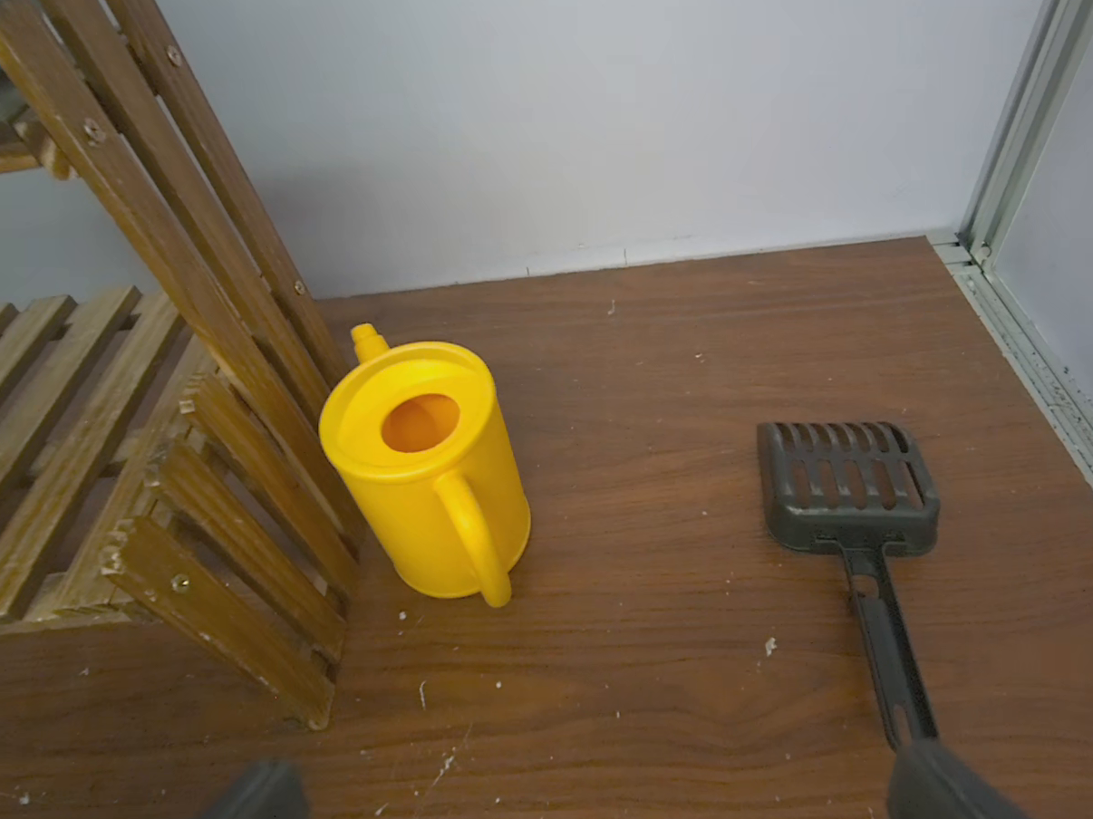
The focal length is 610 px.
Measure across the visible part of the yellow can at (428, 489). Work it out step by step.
Physical size: about 14.7 cm
Edges: (389, 346), (459, 597)
Size in pixels = sqrt((459 - 389)^2 + (597 - 346)^2) = 261 px
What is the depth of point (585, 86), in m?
0.494
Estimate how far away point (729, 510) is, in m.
0.399
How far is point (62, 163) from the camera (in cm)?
22.5
